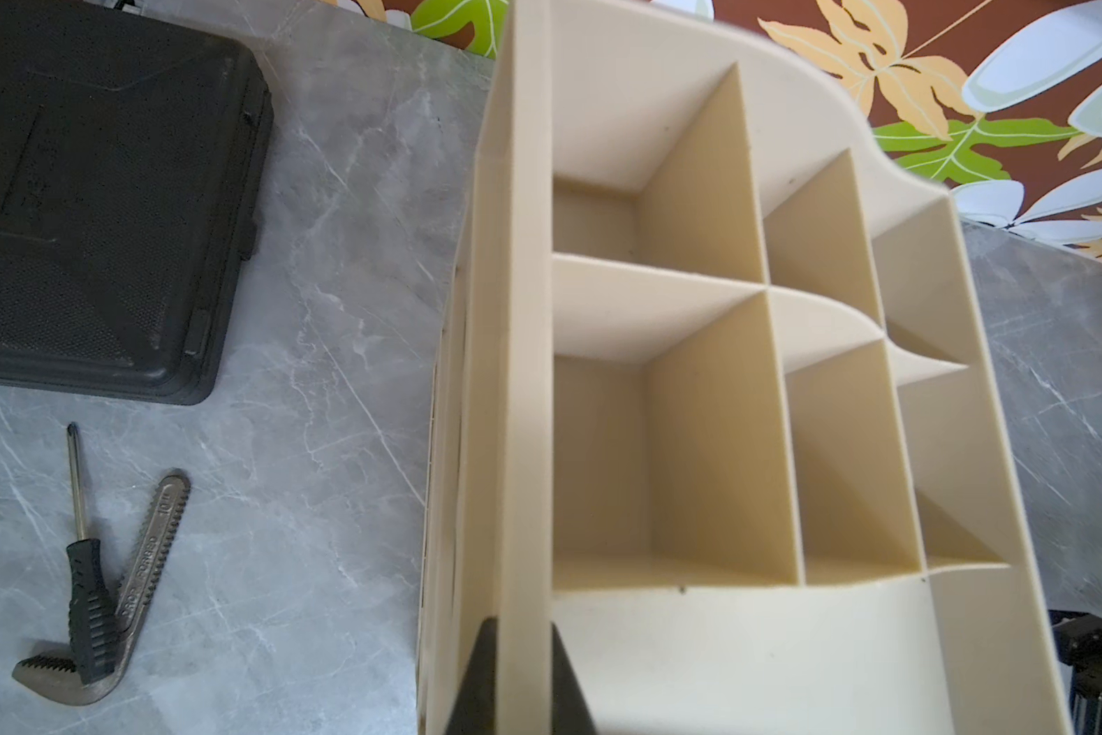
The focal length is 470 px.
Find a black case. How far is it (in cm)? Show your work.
Position in the image: (50, 244)
Edges: (12, 383), (106, 9)
Size in the image = √((106 - 12)² + (383 - 9)²) = 386 px
Physical size ≈ 22.9 cm
Distance from the camera = focal length × physical size / size in the image = 470 × 22.9 / 386 = 27.9 cm
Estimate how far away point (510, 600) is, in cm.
7.2
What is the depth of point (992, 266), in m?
0.535
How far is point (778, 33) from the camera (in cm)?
40.6
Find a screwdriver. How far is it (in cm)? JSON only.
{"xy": [92, 622], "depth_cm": 26.5}
